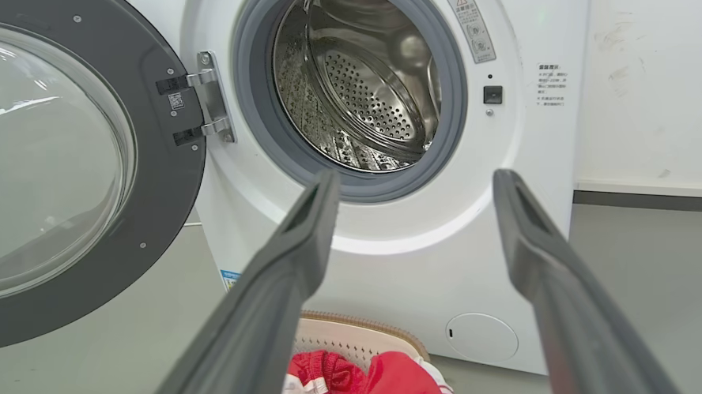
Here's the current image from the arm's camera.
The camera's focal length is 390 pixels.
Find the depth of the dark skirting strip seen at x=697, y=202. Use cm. About 90.2 centimeters
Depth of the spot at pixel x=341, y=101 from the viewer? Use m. About 0.950 meters
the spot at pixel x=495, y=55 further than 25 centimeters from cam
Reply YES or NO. YES
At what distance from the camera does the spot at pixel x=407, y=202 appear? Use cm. About 56.1 centimeters
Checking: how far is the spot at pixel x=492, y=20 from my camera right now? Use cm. About 39.4 centimeters
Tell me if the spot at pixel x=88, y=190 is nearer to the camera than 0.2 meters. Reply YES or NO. NO
